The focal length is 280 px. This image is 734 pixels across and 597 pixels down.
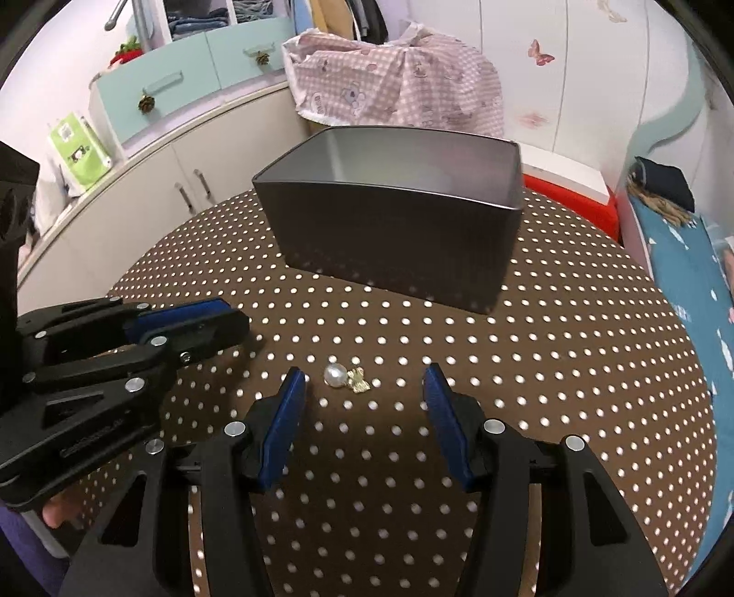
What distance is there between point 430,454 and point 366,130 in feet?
0.682

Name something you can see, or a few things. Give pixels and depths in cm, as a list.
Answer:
- cloth (551, 391): 11.4 cm

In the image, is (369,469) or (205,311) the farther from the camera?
(205,311)

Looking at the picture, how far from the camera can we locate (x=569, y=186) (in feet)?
2.761

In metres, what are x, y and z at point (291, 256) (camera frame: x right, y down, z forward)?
(-0.048, -0.033, 0.186)

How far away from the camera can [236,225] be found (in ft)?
0.808

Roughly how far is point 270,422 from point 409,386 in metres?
0.071

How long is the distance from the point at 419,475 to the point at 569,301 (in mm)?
136

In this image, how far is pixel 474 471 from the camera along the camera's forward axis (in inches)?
2.41

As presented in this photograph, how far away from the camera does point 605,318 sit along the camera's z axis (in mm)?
131

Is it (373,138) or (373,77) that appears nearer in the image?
(373,138)

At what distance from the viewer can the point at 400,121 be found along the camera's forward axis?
62.0cm

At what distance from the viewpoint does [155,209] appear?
0.587 m

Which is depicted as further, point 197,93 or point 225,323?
point 197,93

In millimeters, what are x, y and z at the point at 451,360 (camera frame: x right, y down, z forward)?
(45, 28, 136)

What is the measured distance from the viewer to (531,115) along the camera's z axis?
941mm

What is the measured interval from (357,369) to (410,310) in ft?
0.150

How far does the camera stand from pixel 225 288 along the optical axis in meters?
0.192
